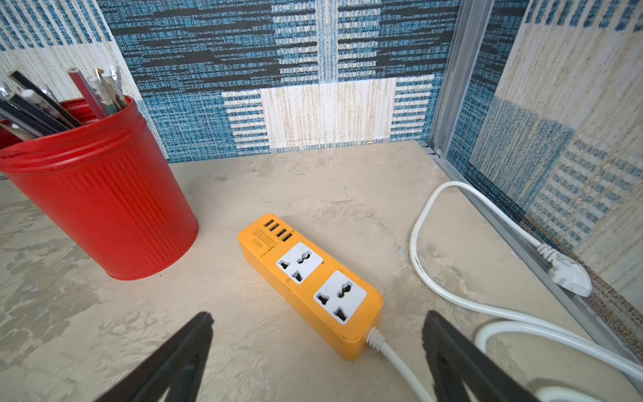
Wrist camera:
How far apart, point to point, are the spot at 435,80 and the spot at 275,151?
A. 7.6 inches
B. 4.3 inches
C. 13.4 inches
C. 13.4 inches
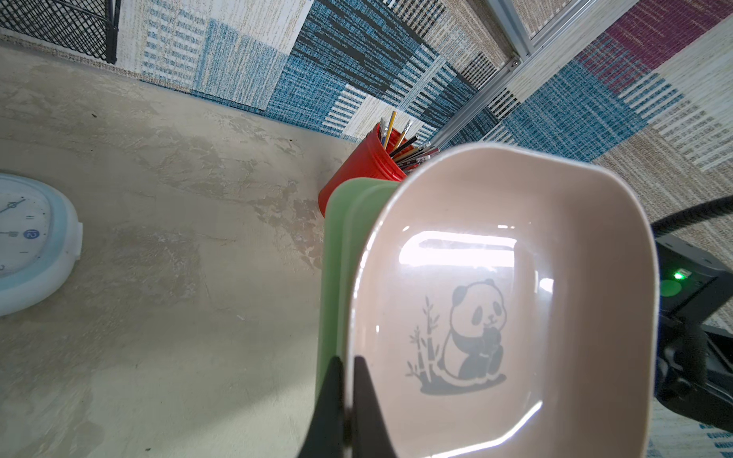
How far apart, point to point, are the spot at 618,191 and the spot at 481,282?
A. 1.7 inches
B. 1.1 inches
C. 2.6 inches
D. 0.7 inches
C. 2.6 inches
